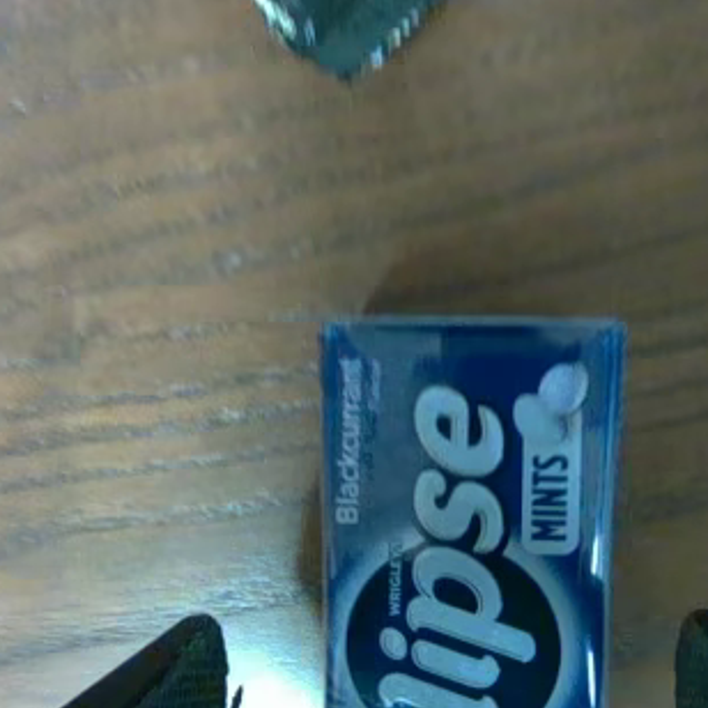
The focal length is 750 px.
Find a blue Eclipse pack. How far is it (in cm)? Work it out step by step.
Location: (472, 408)
Opposite edges: (327, 567), (607, 570)
Size in the image = sqrt((607 - 327)^2 + (570 - 567)^2) = 280 px
True size ≈ 3.4 cm
Distance from the camera = focal length * true size / size in the image = 750 * 3.4 / 280 = 9.1 cm
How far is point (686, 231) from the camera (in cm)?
11.2
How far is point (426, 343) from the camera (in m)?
0.090
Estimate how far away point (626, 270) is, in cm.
11.2
